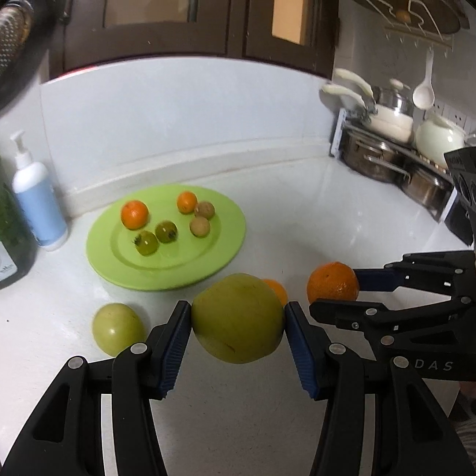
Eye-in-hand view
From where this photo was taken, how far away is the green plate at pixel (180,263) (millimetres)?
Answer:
259 mm
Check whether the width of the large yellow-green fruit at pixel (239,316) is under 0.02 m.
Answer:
no
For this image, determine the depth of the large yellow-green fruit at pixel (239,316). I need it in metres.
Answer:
0.098 m
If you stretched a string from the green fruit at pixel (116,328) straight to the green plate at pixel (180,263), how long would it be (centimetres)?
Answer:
11.8 cm
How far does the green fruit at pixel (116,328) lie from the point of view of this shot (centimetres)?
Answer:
15.4 cm
